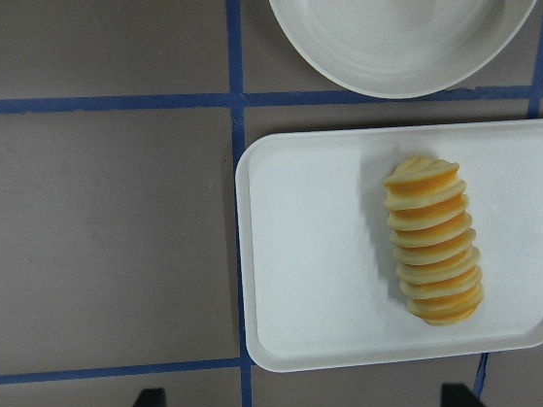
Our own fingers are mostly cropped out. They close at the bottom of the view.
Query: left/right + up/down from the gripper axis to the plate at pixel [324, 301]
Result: Right 4.0 cm, then down 3.2 cm
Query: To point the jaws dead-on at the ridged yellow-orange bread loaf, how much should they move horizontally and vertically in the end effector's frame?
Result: Right 11.5 cm, then up 3.3 cm
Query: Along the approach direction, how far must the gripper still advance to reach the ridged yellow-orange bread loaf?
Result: 19.4 cm
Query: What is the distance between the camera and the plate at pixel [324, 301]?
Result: 41.0 cm
